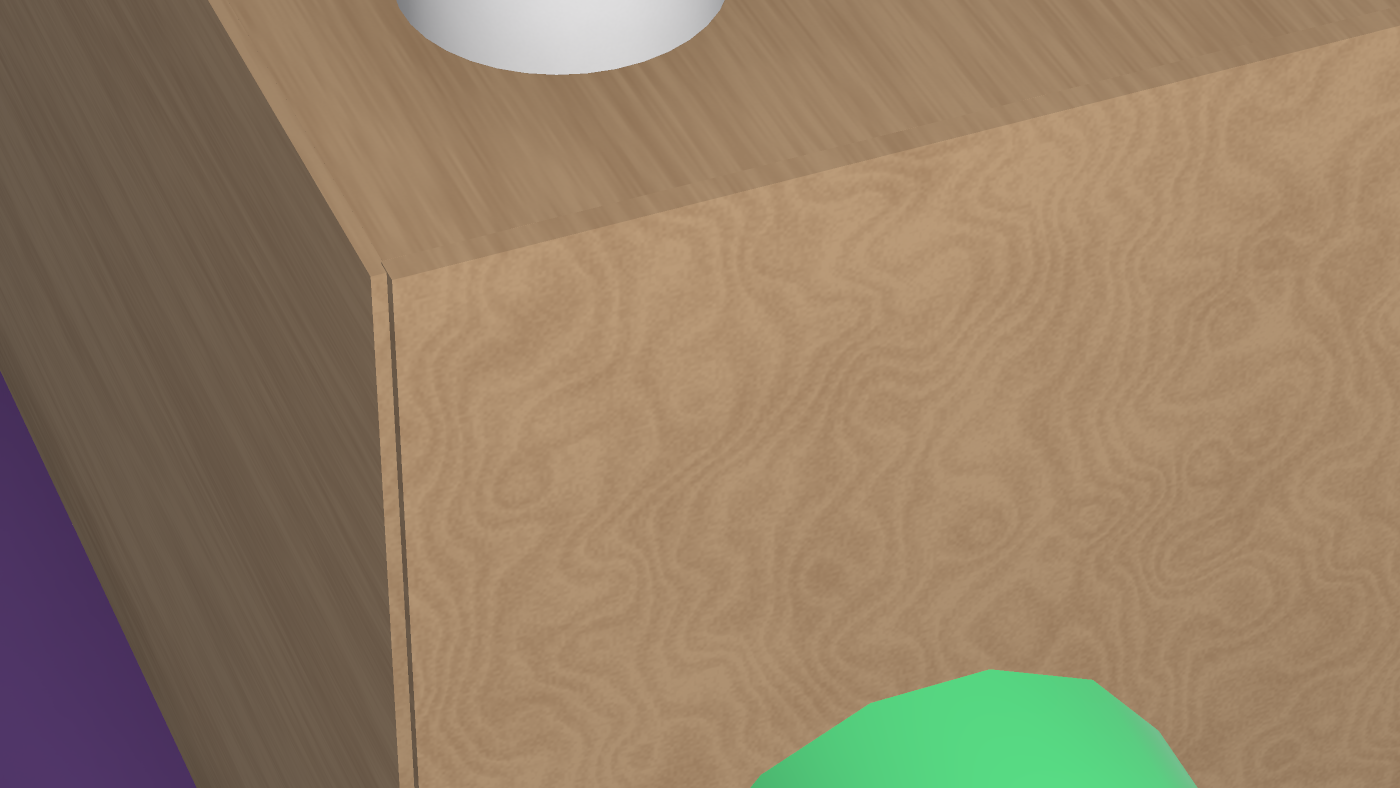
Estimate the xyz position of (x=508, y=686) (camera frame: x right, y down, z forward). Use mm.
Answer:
(-43, 66, 991)

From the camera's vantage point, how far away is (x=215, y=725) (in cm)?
119.6

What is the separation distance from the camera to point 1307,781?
1.127 m

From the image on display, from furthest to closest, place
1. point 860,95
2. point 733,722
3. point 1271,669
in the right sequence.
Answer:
point 1271,669 > point 733,722 > point 860,95

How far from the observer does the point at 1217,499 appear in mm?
1048

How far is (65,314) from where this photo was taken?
4.115 ft

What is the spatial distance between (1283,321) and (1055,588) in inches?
3.33

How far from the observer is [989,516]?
1020mm

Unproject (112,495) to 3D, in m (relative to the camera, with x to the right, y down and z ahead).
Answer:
(-0.168, 0.029, 1.256)

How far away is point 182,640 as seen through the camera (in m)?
1.210

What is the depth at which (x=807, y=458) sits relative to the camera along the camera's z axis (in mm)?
985

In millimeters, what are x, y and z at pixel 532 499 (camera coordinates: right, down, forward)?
(-36, 23, 959)

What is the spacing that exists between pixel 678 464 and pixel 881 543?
65 mm

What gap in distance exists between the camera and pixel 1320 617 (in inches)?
42.90

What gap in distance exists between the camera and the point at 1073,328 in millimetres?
993

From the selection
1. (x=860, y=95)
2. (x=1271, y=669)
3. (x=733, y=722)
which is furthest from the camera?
(x=1271, y=669)

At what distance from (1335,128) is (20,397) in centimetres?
52.0

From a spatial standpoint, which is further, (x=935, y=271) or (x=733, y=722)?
(x=733, y=722)

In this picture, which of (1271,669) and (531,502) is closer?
(531,502)

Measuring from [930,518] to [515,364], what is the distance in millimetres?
127

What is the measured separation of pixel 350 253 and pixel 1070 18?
0.576 feet

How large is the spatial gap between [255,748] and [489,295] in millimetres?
268
